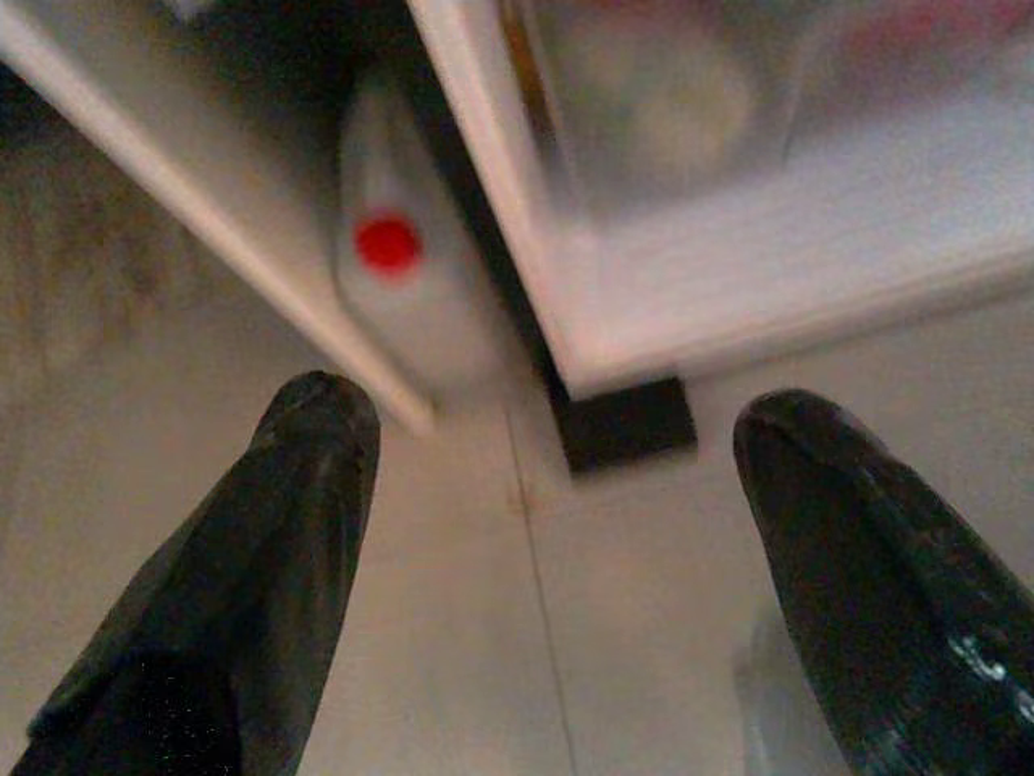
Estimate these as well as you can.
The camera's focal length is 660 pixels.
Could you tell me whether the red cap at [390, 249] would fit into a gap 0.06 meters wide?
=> yes
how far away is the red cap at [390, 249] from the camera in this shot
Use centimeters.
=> 41.2
